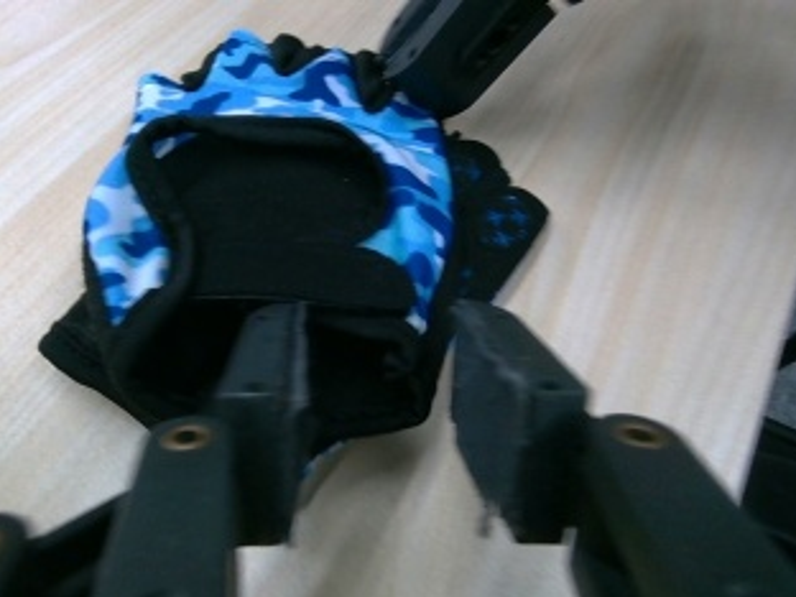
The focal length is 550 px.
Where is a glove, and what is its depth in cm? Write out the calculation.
Pixel: (292, 190)
Opposite edges: (118, 153), (442, 350)
Span in the image = √((442 - 118)² + (350 - 153)²) = 379 px
True span ≈ 7.3 cm
Depth = focal length × true span / span in the image = 550 × 7.3 / 379 = 10.6 cm
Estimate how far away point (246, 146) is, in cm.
12.1
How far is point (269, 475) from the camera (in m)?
0.070
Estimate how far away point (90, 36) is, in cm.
21.3
